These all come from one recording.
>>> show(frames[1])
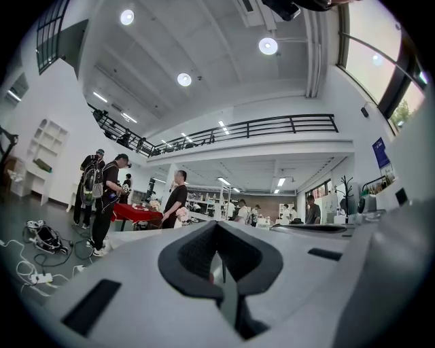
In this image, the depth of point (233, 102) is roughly 3.60 m.
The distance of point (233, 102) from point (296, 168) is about 3.48 m.
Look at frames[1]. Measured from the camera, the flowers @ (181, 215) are 0.87 m away.
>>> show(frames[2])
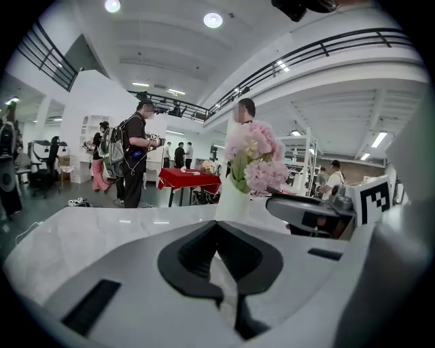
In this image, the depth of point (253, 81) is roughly 2.33 m.
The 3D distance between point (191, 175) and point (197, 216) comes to 1.03 m.
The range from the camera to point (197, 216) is 0.40 m.
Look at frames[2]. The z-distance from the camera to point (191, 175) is 1.38 m.
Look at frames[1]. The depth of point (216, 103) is 4.00 m.
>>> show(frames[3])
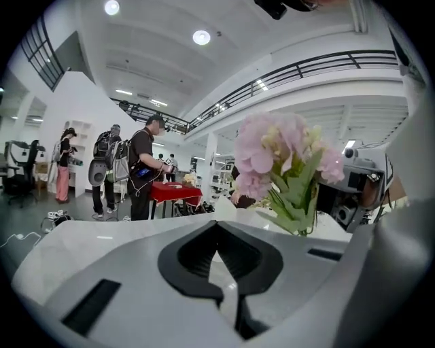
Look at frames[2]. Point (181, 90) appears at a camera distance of 5.57 m.
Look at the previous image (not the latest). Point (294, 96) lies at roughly 1.29 m from the camera.
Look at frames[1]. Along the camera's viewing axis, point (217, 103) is 3.98 m out.
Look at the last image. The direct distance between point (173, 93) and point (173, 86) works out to 0.54 m.
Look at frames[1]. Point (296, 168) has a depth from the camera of 3.23 m.
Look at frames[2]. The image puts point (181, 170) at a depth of 1.64 m.
